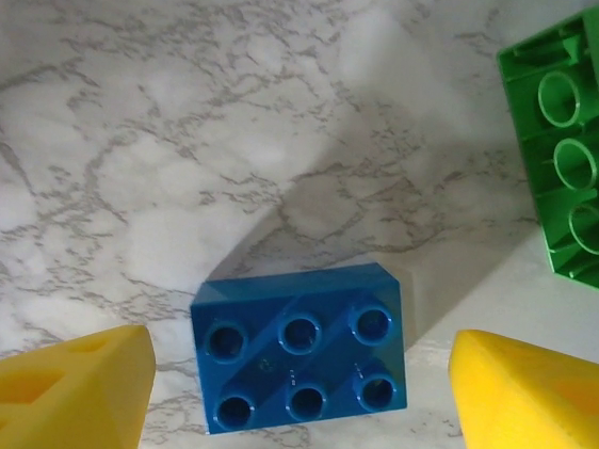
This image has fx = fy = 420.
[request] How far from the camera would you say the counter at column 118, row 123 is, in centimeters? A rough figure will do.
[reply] 10 centimeters.
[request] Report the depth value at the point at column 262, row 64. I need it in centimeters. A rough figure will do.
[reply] 10 centimeters.
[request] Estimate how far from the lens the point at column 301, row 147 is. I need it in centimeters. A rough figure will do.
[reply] 11 centimeters.
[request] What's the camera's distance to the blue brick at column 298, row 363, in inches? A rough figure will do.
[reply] 4 inches.
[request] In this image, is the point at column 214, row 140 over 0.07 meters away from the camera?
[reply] Yes.
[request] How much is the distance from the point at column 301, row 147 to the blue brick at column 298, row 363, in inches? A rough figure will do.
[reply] 2 inches.
